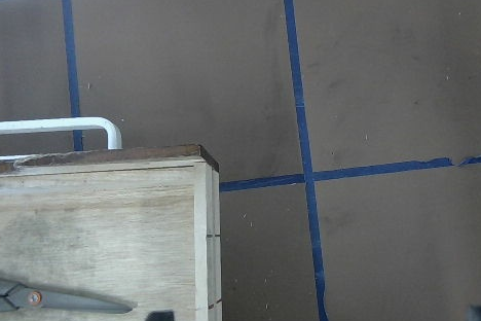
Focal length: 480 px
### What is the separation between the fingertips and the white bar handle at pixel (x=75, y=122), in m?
0.298 m

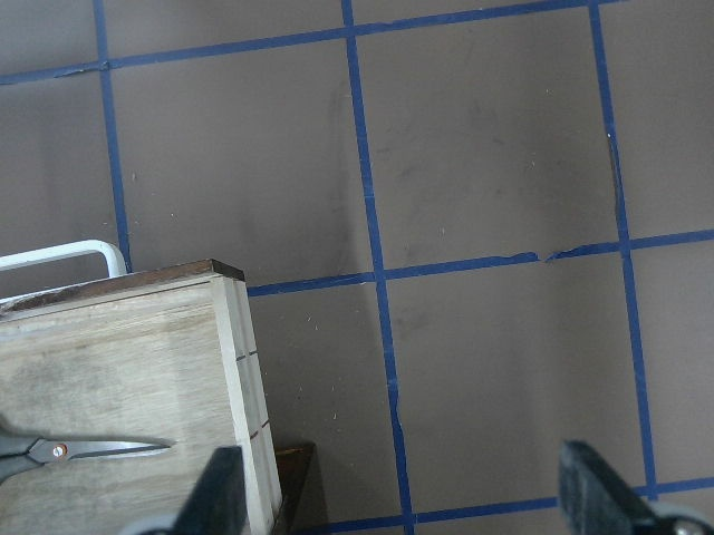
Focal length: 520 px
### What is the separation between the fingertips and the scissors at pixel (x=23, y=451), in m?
0.351 m

